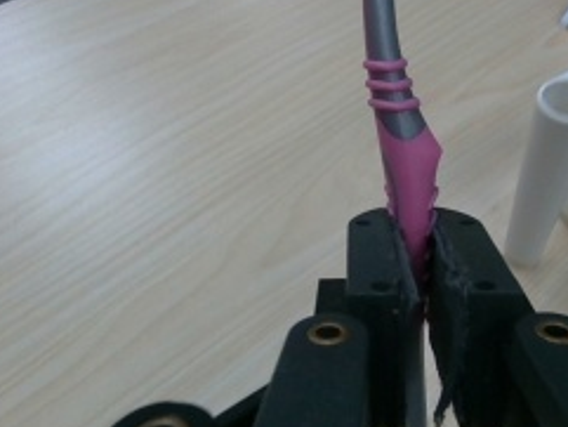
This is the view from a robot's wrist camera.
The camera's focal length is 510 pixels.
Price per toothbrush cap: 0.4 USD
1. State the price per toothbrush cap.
The price per toothbrush cap is 0.4 USD.
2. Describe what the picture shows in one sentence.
A black gripper holds a pink and grey object that looks like a toothbrush handle above a pale wood-grain surface, with a white cylindrical object on the right.
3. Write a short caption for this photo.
Toothbrush held in black gripper jaws
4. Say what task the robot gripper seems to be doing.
The gripper seems to be picking up or moving a pink and grey toothbrush.
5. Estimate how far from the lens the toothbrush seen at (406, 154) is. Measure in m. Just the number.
0.088
